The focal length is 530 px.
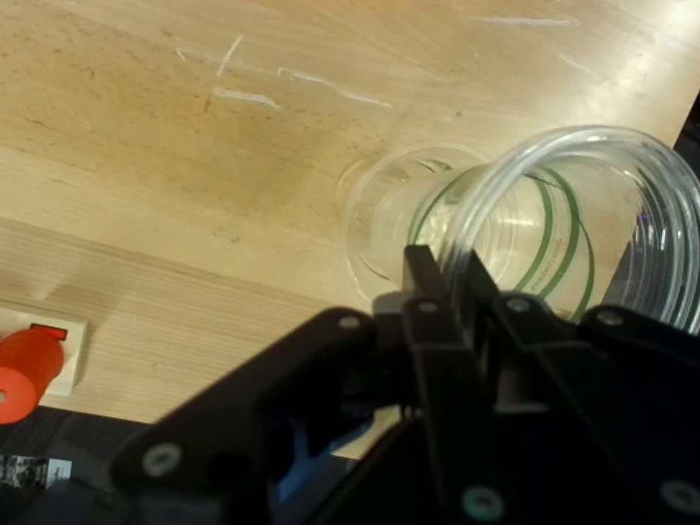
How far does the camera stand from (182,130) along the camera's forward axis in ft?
1.110

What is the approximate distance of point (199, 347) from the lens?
38.2 centimetres

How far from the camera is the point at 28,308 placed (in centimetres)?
35.0

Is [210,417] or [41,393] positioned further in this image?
[41,393]

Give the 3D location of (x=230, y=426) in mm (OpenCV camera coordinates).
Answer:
(-20, 28, 90)

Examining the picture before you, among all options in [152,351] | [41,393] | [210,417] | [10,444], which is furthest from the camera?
[10,444]

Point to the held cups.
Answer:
(674, 218)

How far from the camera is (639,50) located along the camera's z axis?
37.6 cm

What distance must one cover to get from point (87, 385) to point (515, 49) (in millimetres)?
376

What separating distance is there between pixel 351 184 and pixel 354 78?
0.228ft

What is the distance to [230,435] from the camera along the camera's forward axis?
8.8cm

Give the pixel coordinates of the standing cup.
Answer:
(364,230)

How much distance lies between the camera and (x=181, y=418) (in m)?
0.092

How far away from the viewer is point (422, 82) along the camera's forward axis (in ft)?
1.168

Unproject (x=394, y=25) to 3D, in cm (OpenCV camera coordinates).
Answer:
(2.9, -15.3, 34.2)

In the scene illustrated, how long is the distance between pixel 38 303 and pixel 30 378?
0.066 meters

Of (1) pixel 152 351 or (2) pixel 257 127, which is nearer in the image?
(2) pixel 257 127

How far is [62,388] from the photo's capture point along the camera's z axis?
363 millimetres

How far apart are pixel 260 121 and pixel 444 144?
127mm
